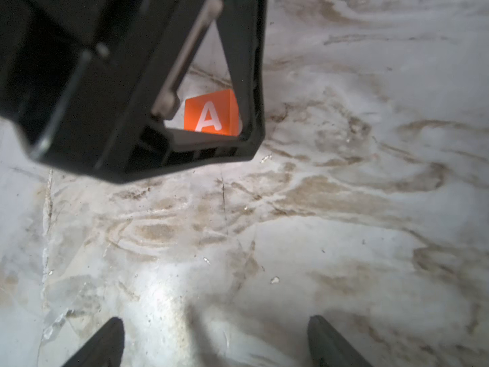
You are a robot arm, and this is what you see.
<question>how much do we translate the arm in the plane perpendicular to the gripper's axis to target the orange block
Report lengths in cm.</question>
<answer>0.4 left / 7.3 up</answer>
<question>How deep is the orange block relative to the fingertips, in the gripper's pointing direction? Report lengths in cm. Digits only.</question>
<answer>7.2</answer>
